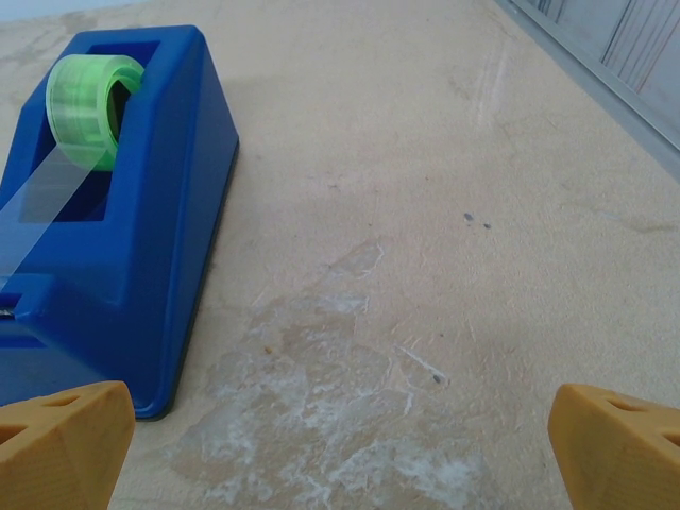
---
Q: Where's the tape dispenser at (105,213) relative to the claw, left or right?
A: left
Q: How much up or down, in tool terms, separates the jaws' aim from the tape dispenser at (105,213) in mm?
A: up: 23 mm
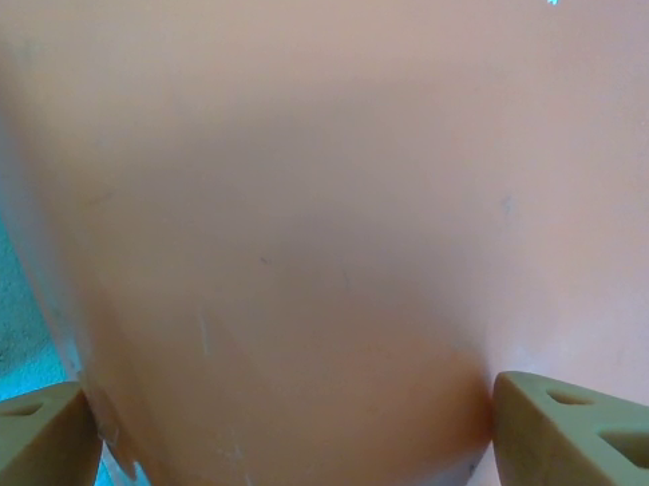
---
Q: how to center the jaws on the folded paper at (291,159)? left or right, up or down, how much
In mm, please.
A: right: 0 mm and up: 38 mm
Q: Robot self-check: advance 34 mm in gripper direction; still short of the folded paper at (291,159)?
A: nope
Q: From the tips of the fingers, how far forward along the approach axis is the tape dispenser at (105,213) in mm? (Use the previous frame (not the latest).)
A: 57 mm
